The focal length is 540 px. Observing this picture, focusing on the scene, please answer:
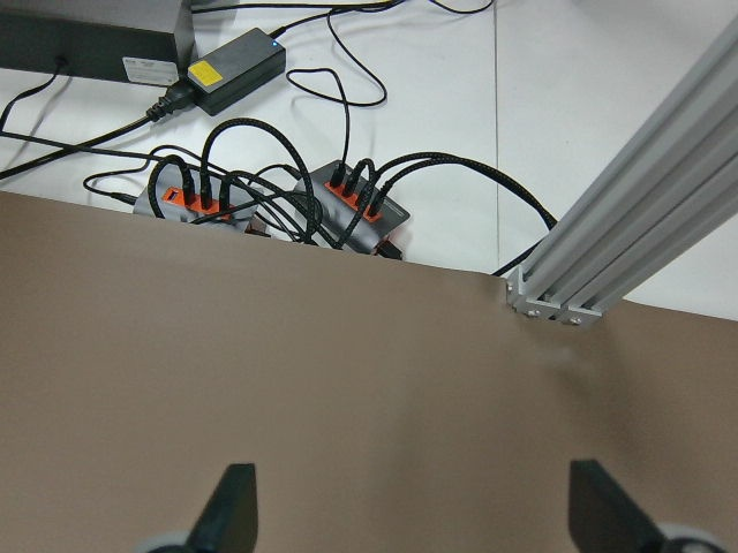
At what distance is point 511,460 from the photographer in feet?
1.083

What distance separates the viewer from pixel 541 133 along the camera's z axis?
570 millimetres

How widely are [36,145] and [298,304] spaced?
0.294m

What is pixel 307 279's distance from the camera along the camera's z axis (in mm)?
367

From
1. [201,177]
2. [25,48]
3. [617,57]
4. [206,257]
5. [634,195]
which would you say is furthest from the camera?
[617,57]

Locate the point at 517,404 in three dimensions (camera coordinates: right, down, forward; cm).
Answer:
(9.5, 8.2, 34.7)

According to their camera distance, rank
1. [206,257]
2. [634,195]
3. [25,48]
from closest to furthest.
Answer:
1. [634,195]
2. [206,257]
3. [25,48]

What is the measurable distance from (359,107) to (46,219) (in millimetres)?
309

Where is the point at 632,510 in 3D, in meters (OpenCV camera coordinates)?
(0.058, 0.051, 0.118)

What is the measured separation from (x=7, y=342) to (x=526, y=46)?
600 mm

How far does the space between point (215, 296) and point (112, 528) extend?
0.469 ft

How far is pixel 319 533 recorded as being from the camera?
0.292 metres

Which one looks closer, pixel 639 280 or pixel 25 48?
pixel 639 280

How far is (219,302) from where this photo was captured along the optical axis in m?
0.350

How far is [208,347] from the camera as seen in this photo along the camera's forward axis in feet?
1.100

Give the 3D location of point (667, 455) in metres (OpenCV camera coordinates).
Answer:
(0.195, 0.116, 0.350)

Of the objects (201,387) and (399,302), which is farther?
(399,302)

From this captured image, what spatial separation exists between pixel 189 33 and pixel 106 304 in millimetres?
308

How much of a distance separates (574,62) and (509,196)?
235 mm

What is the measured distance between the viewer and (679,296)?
486 millimetres

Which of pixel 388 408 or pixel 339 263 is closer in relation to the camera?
pixel 388 408

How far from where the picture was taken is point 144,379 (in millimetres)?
320

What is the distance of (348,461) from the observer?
31.4 cm
